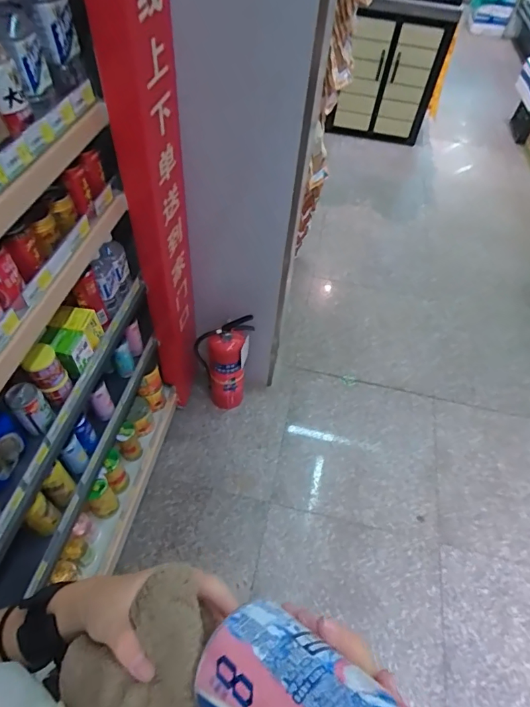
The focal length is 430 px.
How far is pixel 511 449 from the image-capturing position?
177.0 cm

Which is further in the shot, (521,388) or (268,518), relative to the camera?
(521,388)

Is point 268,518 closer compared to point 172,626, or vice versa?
point 172,626

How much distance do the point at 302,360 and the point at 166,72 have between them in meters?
1.26

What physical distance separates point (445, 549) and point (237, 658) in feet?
4.97

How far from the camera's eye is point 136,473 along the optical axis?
56.59 inches

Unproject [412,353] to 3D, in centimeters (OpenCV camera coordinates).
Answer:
(69.5, 0.2, 203.1)

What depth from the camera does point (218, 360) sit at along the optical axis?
60.28 inches

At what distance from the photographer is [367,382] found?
6.282ft

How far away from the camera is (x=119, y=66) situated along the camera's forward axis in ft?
2.85

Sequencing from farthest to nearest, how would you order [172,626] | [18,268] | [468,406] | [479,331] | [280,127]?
[479,331] → [468,406] → [280,127] → [18,268] → [172,626]

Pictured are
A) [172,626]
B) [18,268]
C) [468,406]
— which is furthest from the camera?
[468,406]

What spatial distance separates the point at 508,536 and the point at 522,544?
4.6cm

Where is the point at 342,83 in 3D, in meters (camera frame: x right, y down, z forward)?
(0.242, -0.843, 1.352)

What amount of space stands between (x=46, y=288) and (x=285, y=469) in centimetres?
111.3

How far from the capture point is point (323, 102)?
1.35 m

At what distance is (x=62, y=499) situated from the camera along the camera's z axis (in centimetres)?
104.4

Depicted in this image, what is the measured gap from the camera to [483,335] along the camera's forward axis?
216.2 centimetres

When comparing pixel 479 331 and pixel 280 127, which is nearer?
pixel 280 127

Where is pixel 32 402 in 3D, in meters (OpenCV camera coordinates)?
(-0.456, 0.097, 0.846)

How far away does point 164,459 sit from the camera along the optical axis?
1.63 meters

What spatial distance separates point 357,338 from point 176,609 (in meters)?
1.89

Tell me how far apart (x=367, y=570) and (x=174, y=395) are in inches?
35.91
